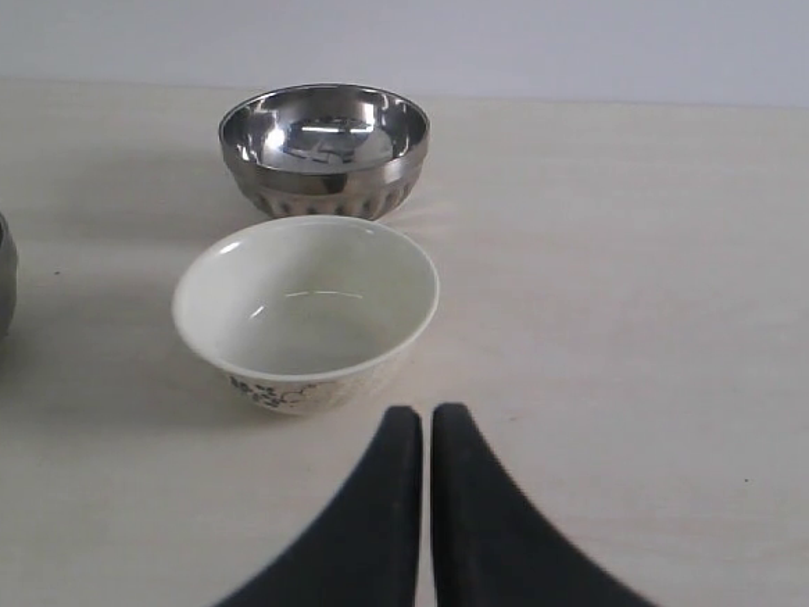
[request] Robot, how far forward along the tool axis is the white bowl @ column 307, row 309 from your fingertips? Roughly is fine.
[reply] 26 cm.
[request] Is the white bowl positioned to the left or right of the gripper in this frame?
[reply] Left.
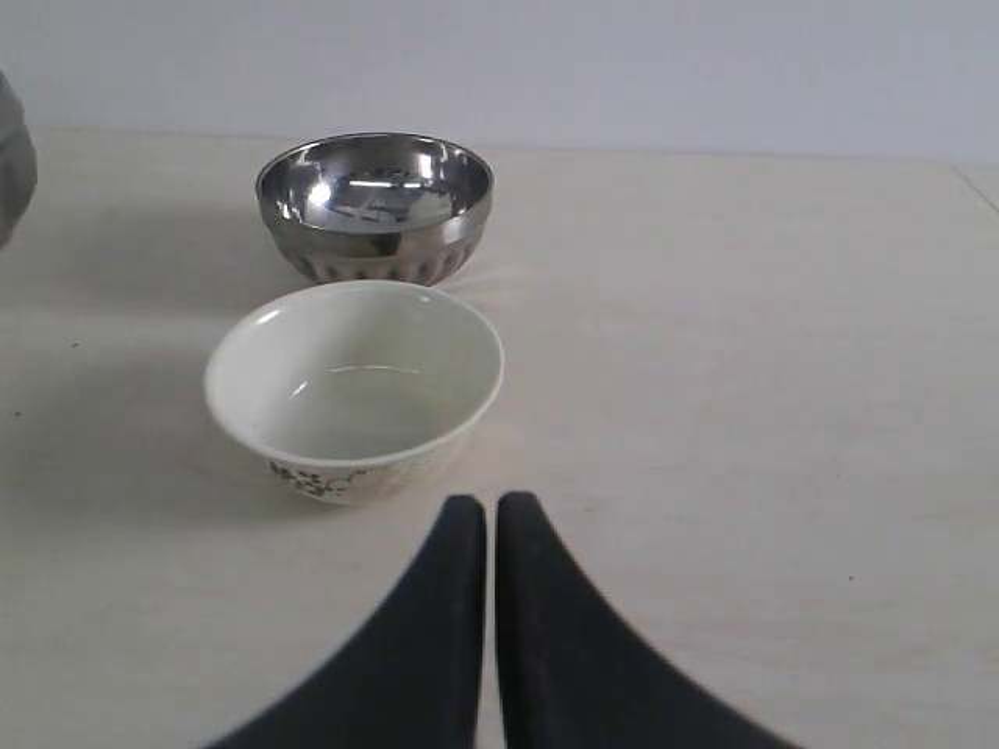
[request] Robot, how far forward along the tool axis is the white bowl @ column 355, row 384 from your fingertips? Roughly is fine.
[reply] 26 cm.
[request] Is the dimpled bowl @ column 375, row 202 positioned to the left or right of the gripper in this frame?
[reply] Left.
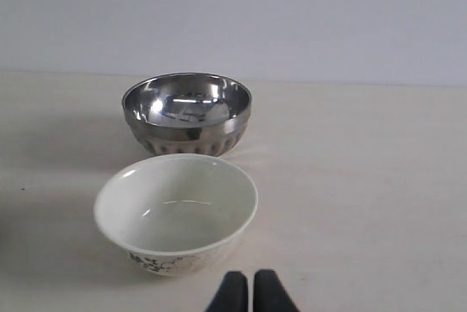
[request] Robot, how far forward along the tool axis is the white bowl @ column 176, row 212 from your fingertips? Roughly is fine.
[reply] 26 cm.
[request] Is the dimpled steel bowl @ column 187, row 110 positioned to the left or right of the gripper in this frame?
[reply] Left.
